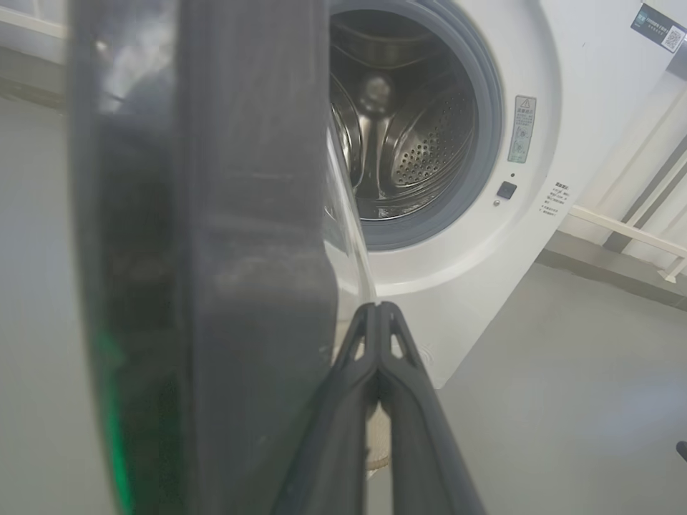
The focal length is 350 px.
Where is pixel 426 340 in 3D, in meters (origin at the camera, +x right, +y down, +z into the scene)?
(0.145, 0.145, 0.606)

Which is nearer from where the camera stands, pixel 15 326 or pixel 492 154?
pixel 492 154

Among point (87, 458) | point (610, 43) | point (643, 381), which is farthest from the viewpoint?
point (643, 381)

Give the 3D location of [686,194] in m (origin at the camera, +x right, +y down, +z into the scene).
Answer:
(1.352, -0.249, 1.212)

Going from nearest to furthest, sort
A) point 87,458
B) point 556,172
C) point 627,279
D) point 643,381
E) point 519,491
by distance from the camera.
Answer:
1. point 556,172
2. point 87,458
3. point 519,491
4. point 643,381
5. point 627,279

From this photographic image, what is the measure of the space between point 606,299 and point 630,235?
33.8 cm

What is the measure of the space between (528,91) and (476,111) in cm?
6.1

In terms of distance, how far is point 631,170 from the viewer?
1210 mm

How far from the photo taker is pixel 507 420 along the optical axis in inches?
27.50

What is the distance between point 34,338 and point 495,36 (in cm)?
78.8

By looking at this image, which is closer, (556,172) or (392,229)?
(556,172)

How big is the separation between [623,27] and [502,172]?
0.193 metres

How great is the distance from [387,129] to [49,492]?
0.757 meters

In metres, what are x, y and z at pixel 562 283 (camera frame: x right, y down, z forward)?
(0.810, 0.100, 1.227)

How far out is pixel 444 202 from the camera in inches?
18.97

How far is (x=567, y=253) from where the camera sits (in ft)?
4.282

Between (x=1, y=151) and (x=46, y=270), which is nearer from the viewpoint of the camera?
(x=46, y=270)

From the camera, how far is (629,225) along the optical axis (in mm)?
1321

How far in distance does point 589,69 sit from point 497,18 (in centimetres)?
11.5

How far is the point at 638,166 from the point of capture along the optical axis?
119.7cm

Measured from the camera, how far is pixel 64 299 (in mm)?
678

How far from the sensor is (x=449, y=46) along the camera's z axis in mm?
359

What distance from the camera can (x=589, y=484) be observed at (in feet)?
2.050
